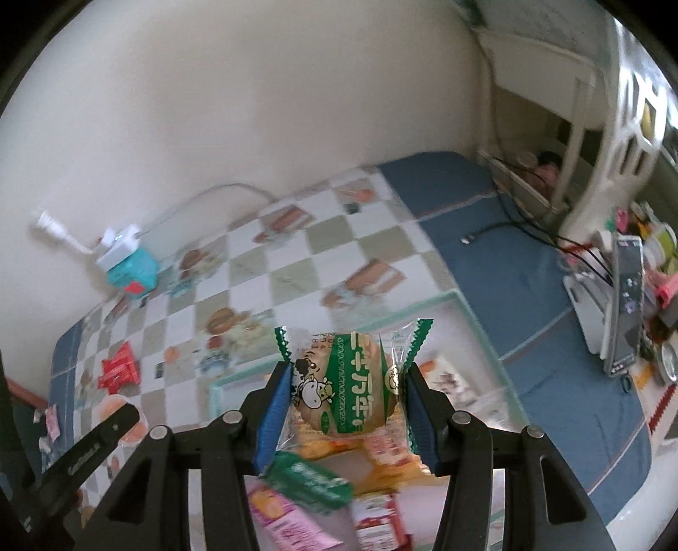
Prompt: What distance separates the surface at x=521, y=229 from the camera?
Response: 12.2 in

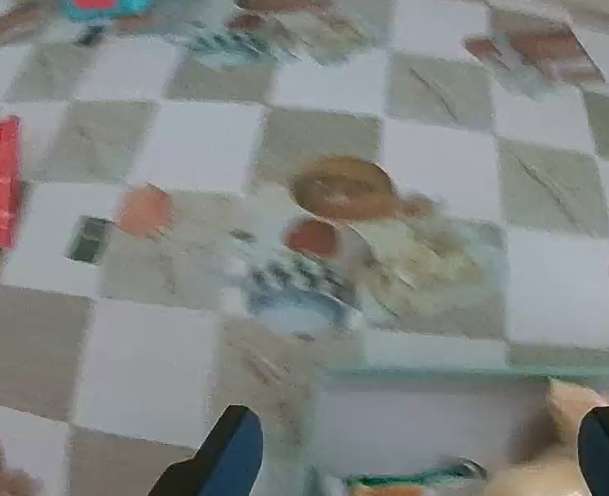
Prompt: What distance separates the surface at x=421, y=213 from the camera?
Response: 9.5 in

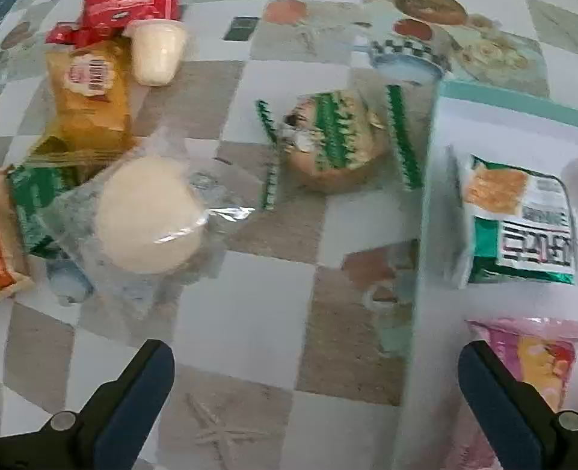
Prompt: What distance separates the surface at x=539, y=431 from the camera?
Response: 2.3 in

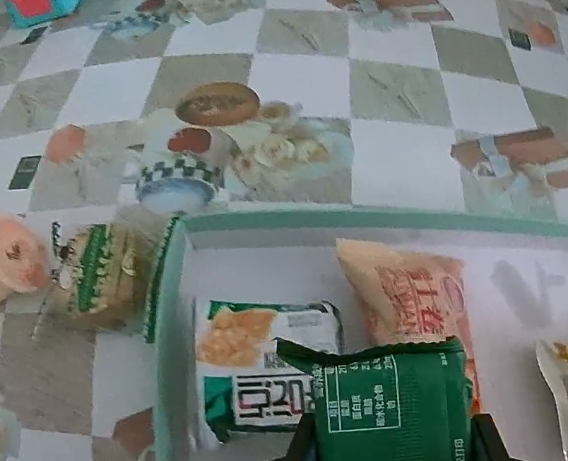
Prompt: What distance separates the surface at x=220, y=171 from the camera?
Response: 9.5 in

